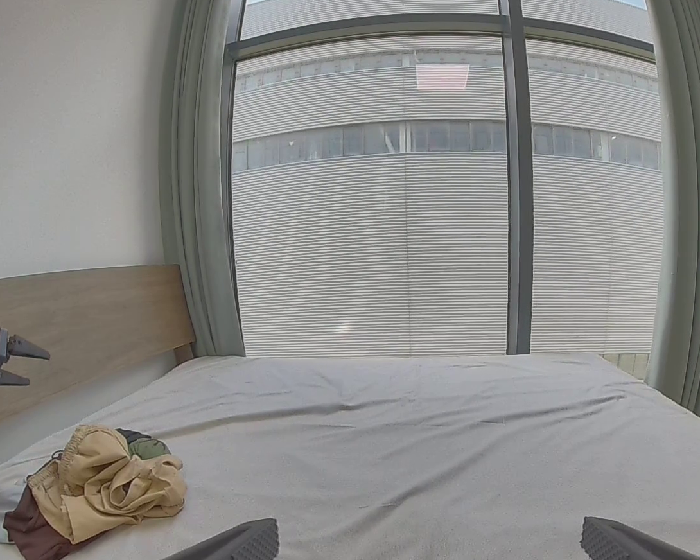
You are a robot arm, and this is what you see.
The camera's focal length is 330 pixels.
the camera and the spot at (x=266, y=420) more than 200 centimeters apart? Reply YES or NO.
NO
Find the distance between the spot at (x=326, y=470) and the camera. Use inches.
The spot at (x=326, y=470) sits about 23.6 inches away.
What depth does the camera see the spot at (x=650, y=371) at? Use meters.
Roughly 1.100 meters from the viewpoint.
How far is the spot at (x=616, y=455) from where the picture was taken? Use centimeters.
Estimated at 47.2 centimeters.
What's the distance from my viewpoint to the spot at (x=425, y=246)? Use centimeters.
It's about 155.2 centimeters away.
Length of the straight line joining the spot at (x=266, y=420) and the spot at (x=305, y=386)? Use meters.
Roughly 0.281 meters in a straight line.
